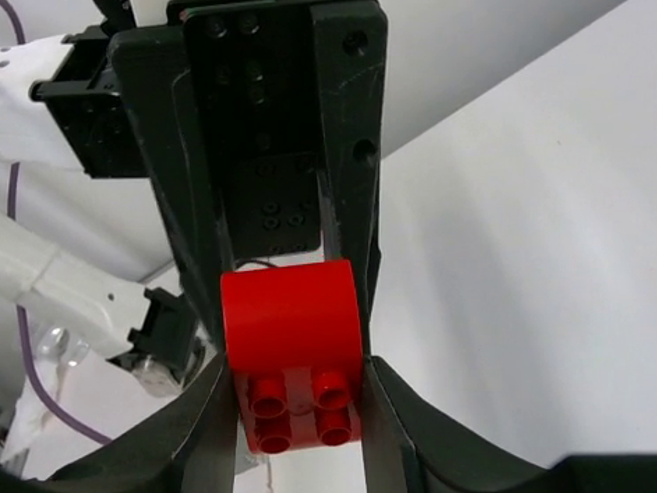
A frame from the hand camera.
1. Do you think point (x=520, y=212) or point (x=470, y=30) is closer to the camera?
Point (x=520, y=212).
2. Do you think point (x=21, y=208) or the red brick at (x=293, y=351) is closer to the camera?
The red brick at (x=293, y=351).
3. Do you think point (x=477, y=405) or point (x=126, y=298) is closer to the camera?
Point (x=477, y=405).
